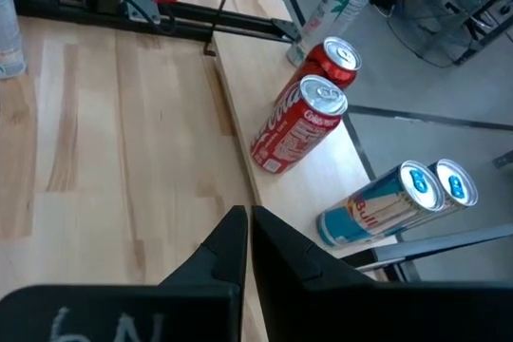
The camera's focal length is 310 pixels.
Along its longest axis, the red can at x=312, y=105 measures 12.6 cm.
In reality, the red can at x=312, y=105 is 6.3 cm wide.
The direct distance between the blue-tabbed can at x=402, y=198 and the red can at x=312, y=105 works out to 12.0 cm.
